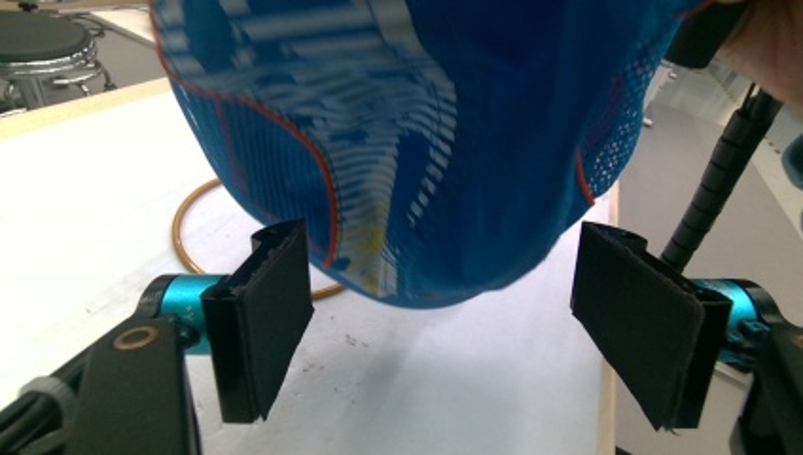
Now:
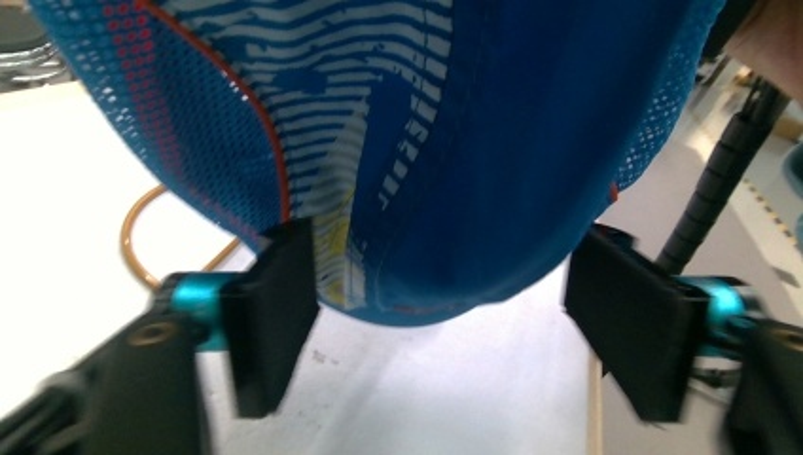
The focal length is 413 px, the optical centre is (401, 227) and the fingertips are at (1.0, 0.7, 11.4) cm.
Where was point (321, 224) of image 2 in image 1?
[360, 233]
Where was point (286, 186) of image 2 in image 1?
[335, 206]
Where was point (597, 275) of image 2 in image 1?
[606, 277]
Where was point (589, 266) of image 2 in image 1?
[598, 267]
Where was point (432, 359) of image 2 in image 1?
[453, 342]
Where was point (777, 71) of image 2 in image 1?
[762, 78]
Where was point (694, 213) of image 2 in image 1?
[699, 203]
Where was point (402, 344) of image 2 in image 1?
[426, 328]
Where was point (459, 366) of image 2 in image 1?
[478, 349]
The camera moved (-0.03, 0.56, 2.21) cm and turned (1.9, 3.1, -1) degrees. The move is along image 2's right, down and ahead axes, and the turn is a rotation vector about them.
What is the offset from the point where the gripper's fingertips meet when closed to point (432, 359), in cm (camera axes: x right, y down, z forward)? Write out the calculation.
Same point in image 1: (453, 342)
Lens distortion: small
Without the rotation = (453, 342) rotated by (-1.9, -3.1, 1) degrees = (429, 357)
Parallax in x = 429 - 432 = -3 px, too small to triangulate
Depth by eye ≈ 26.5 cm
Right of the camera = (x - centre x) · depth / focal length = (432 - 401) · 26.5 / 413 = 2.0 cm
Down from the camera = (y - centre y) · depth / focal length = (359 - 227) · 26.5 / 413 = 8.5 cm
Offset = (right, down, depth) - fingertips = (2.0, 8.5, 26.5) - (1.0, 0.7, 11.4) = (1.0, 7.8, 15.1) cm
Would the fingertips close on that exact spot? no
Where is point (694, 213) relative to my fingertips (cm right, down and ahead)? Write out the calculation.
Same point in image 1: (699, 203)
Lens distortion: small
Without the rotation = (699, 203) rotated by (-1.9, -3.1, 1) degrees = (666, 222)
Parallax in x = 666 - 694 = -28 px
Pixels from centre = 666 - 401 = 265 px
Depth = (focal length · move right - pixels from centre · move ahead) / parallax = (413 · (-0.03) - 265 · 2.21) / (-28) = (-12.39 - 585.65) / (-28) = -598.04 / (-28) = 21.4 cm
Right of the camera = (x - centre x) · depth / focal length = (694 - 401) · 21.4 / 413 = 15.2 cm
Down from the camera = (y - centre y) · depth / focal length = (213 - 227) · 21.4 / 413 = -0.7 cm
Offset = (right, down, depth) - fingertips = (15.2, -0.7, 21.4) - (1.0, 0.7, 11.4) = (14.2, -1.4, 10.0) cm
Would the fingertips close on that exact spot? no
